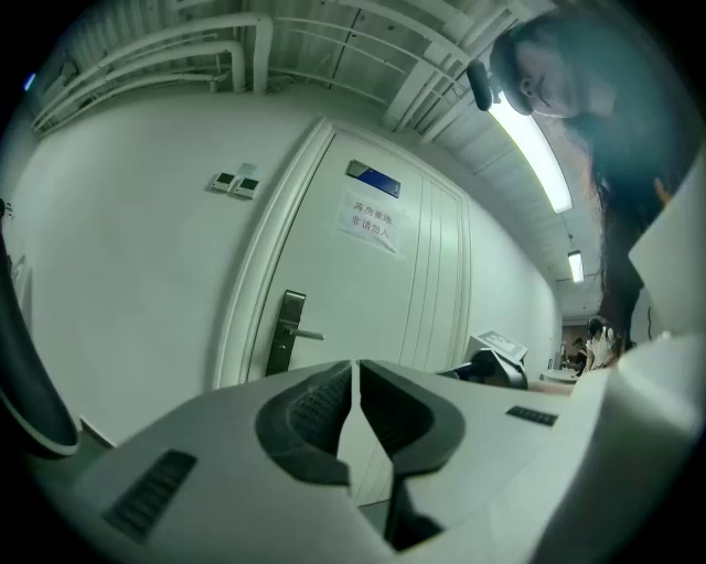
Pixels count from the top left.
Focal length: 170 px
Between the paper sign at (366, 221) and the lock at (288, 332), what's closest to the camera? Reply in plain English.
Between the paper sign at (366, 221) and the lock at (288, 332), the one more in the foreground is the lock.
Give the depth of the surface at (491, 335) relative to the camera. A rough figure will do. Reply in plain English.
The distance from the camera to the surface at (491, 335) is 181 mm.
What's the z-distance of the surface at (509, 252) from the camera? A rough figure will do. Reply in plain English.
The distance from the camera to the surface at (509, 252) is 1220 mm.
In the actual world, the lock at (288, 332) is how far from the surface at (446, 367)? A rough figure will do. Reply in plain English.
The real-world distance between the lock at (288, 332) and the surface at (446, 367) is approximately 796 mm.
